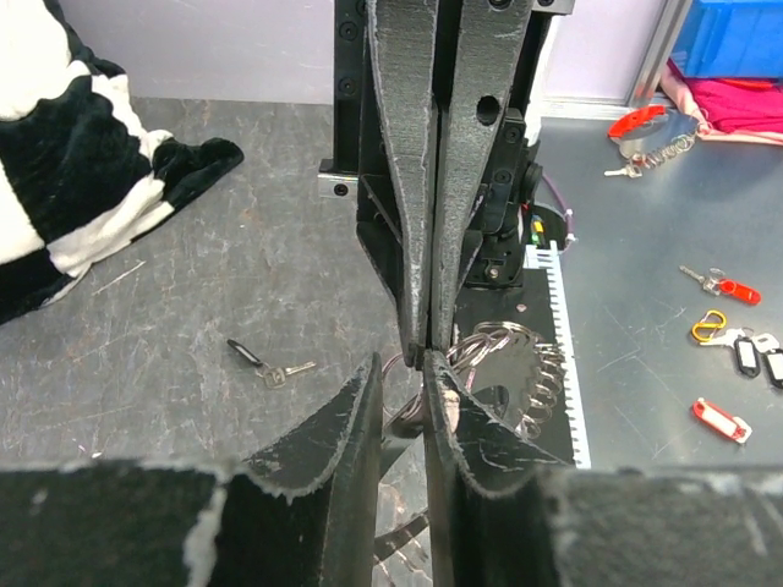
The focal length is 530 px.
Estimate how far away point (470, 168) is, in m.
0.163
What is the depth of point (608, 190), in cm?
72.6
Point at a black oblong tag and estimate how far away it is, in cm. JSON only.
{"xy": [746, 355], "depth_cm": 56.1}
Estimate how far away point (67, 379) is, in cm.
53.6
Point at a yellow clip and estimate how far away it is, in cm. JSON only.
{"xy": [706, 324], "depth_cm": 58.6}
